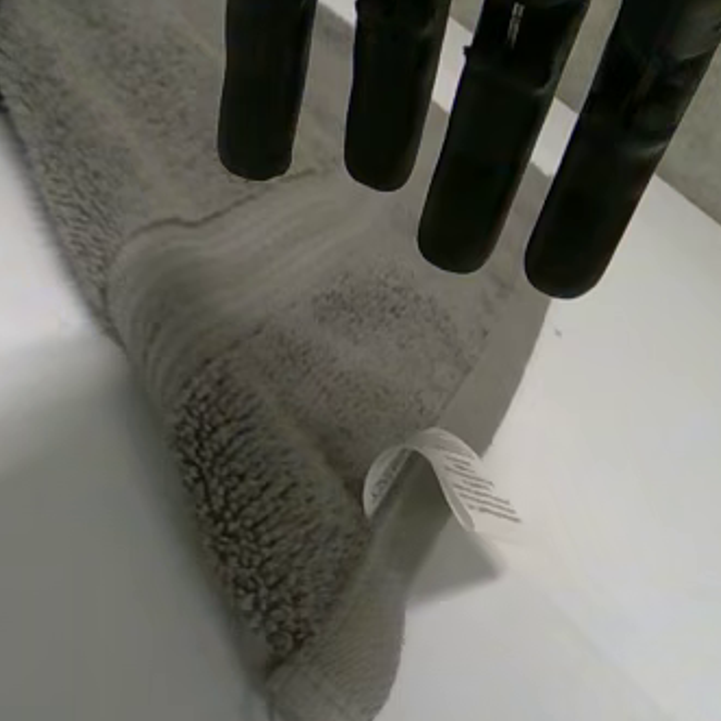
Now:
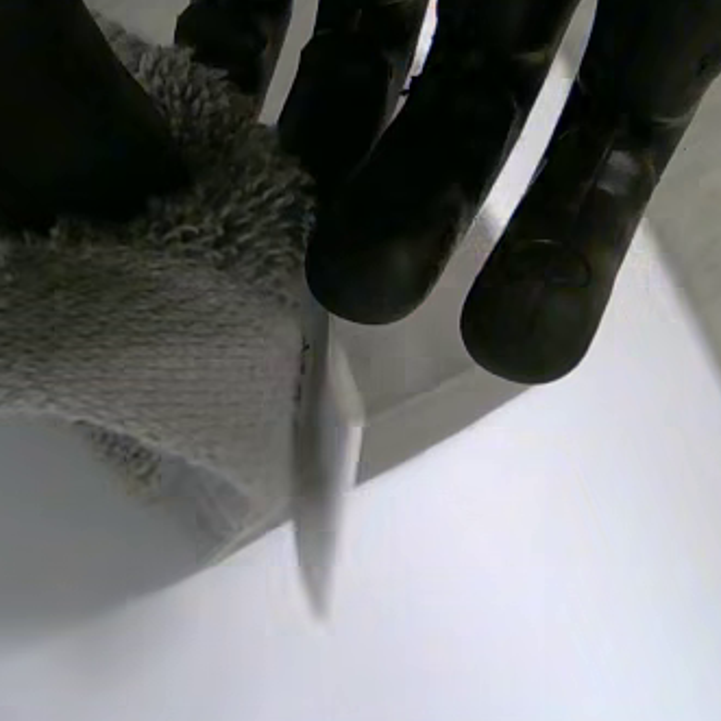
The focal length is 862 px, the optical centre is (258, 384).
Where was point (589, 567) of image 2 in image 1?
out of view
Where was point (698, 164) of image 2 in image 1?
[705, 129]
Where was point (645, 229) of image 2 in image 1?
[684, 197]
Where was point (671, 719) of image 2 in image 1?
out of view
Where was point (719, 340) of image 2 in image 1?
out of view
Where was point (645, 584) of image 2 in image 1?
out of view
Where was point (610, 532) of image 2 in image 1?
out of view
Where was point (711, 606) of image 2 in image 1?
out of view
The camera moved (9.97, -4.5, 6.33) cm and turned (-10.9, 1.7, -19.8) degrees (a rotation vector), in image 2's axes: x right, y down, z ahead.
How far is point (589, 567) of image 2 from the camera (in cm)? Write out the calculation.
Match in image 1: out of view, so can't triangulate
Depth by eye ≈ 35.1 cm
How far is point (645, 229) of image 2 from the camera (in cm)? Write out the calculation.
Match in image 1: (684, 197)
Lens distortion: small
Corrected for the turn = (684, 197) rotated by (10.9, -1.7, 19.8) degrees = (738, 184)
Shift in x = 738 − 645 = 93 px
Pixels from centre = 738 − 258 = 480 px
Depth = (focal length × move right − pixels from centre × move ahead) / shift = (862 × 9.97 − 480 × 6.33) / 93 = (8594.14 − 3038.4) / 93 = 5555.74 / 93 = 59.7 cm
